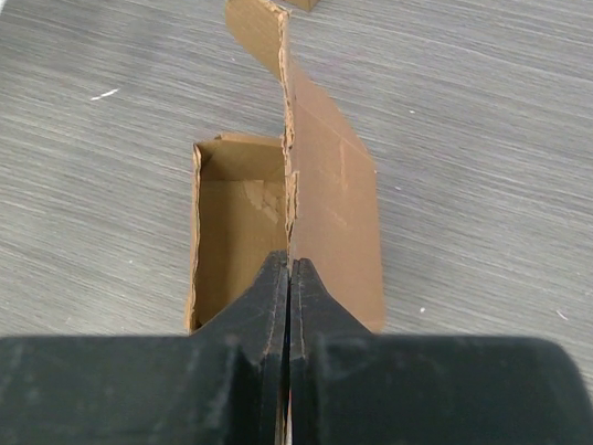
The image puts the point at (x=445, y=194) at a depth of 322 millimetres.
In camera coordinates, the point at (x=265, y=308) has a depth of 96 millimetres.
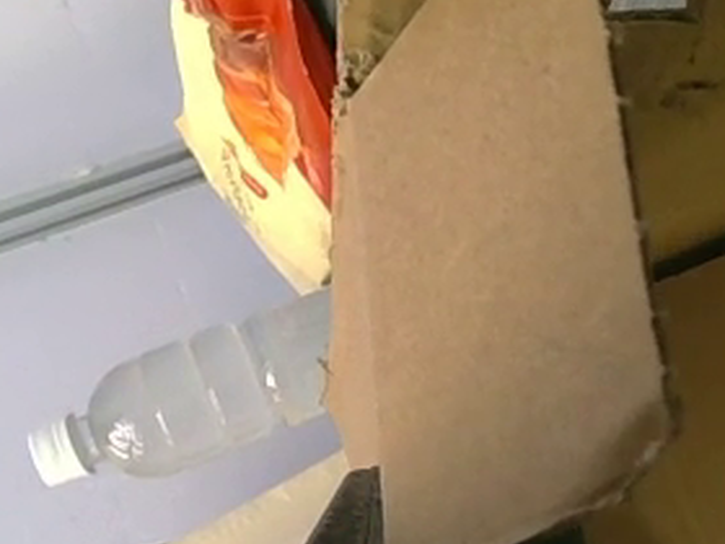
The image puts the point at (x=229, y=73) at a depth of 612 millimetres.
In camera coordinates, the point at (x=24, y=366) has a depth of 820 millimetres.
